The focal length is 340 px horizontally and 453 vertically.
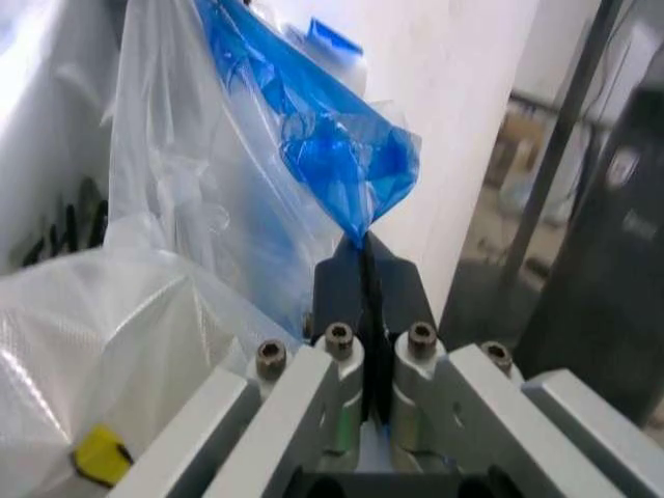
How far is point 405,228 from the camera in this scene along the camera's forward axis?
473 millimetres

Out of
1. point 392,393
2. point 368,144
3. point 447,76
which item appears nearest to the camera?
point 392,393

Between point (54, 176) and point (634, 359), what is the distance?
0.741 m

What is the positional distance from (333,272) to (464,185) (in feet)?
1.556

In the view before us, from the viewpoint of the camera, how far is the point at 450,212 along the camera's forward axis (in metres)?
0.535

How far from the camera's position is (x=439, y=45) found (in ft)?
1.287

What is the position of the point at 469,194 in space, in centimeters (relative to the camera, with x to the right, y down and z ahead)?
(22.9, -7.1, 55.5)

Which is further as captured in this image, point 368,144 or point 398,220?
point 398,220

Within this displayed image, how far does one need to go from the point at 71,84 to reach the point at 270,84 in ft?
0.371

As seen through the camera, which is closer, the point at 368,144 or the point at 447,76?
the point at 368,144

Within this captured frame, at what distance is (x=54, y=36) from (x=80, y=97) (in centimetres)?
2.3

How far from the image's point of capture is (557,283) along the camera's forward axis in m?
0.630

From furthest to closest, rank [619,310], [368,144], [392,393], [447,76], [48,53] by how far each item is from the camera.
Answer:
[619,310] > [447,76] > [48,53] > [368,144] > [392,393]

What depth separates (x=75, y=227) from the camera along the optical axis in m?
0.204

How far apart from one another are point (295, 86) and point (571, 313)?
639mm

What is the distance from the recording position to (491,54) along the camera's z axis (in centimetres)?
45.8

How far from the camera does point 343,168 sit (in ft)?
0.422

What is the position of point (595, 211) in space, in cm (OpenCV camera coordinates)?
(44.9, -5.2, 57.0)

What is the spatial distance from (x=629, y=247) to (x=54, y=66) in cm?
70.8

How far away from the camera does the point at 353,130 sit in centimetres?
12.8

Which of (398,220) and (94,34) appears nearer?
(94,34)

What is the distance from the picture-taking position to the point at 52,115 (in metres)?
0.167

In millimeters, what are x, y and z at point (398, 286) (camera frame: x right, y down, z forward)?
(22, 8, 108)
